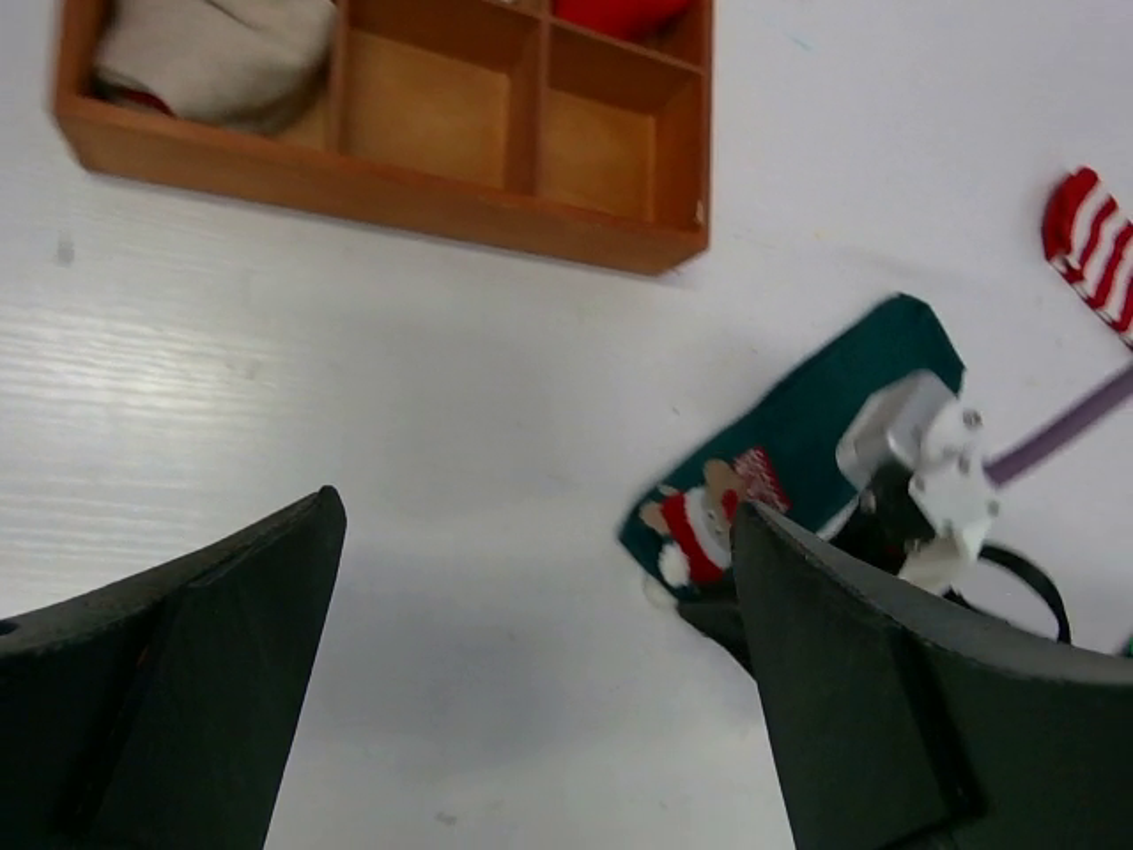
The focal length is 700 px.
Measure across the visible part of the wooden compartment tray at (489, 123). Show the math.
True span ≈ 26.3 cm
Opposite edges: (68, 137), (709, 137)
Span in pixels = 709 - 68 = 641 px
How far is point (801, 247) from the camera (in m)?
0.414
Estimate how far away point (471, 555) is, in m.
0.322
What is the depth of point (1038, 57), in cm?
52.3
